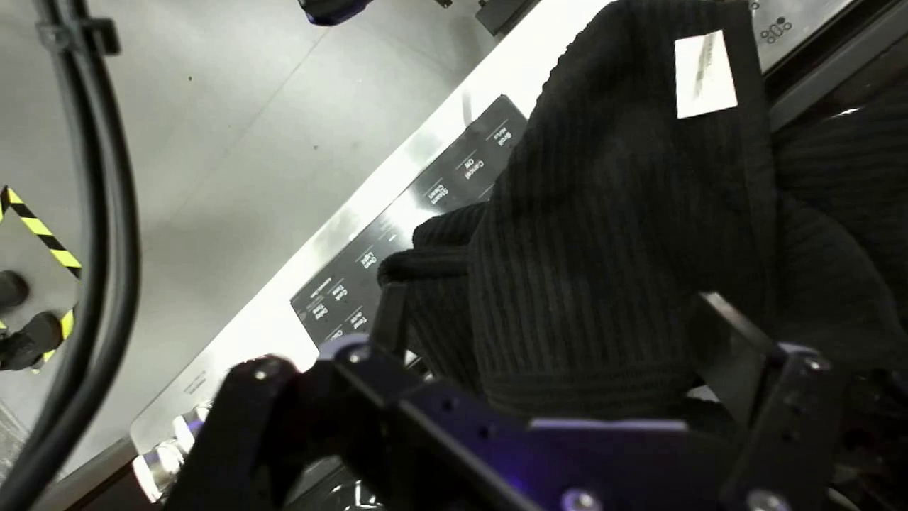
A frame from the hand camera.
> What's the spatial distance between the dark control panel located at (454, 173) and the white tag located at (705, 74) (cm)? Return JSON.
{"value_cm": 17.3}
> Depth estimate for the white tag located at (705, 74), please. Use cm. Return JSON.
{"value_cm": 26.7}
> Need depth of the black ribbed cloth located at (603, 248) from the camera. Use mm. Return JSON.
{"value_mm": 248}
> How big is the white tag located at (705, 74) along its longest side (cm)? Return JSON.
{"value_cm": 3.9}
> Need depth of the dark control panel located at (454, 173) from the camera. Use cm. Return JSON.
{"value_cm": 37.8}
